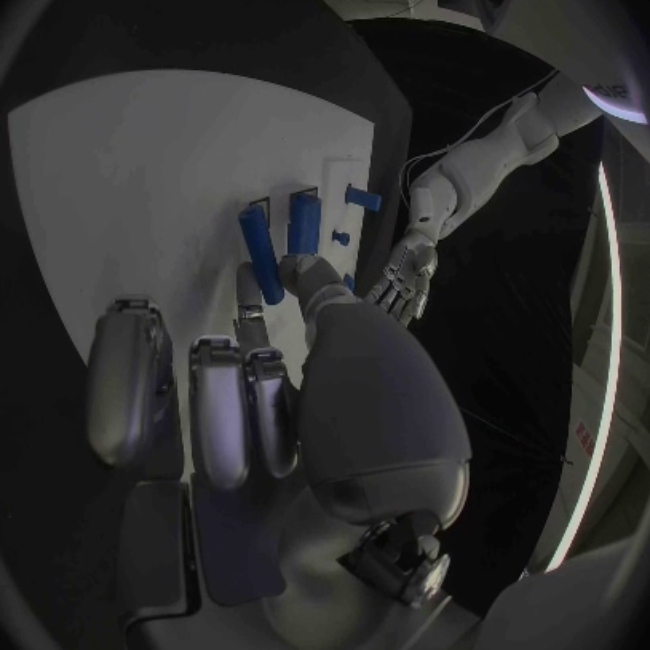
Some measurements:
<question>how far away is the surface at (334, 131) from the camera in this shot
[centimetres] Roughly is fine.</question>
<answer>20</answer>
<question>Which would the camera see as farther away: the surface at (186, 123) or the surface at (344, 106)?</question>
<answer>surface at (344, 106)</answer>
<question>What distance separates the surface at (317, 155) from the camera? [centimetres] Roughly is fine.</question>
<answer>19</answer>
